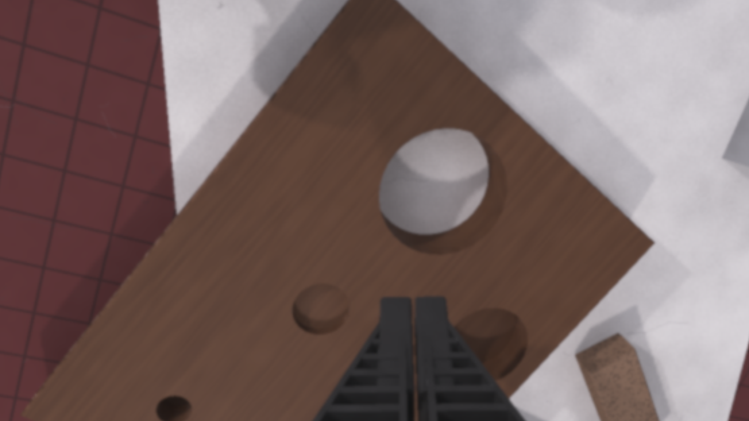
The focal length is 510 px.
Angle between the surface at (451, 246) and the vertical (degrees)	1°
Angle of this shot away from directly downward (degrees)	21°
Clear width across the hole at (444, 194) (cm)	4.2 centimeters
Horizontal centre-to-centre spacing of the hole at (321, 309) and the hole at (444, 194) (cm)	5.5 centimeters
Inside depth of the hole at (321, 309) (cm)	0.3 centimeters
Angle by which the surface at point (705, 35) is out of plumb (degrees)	90°
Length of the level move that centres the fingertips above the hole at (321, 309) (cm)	2.7 centimeters
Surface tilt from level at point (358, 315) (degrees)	0°
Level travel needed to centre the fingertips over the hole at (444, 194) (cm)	3.1 centimeters
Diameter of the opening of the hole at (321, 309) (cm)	1.9 centimeters
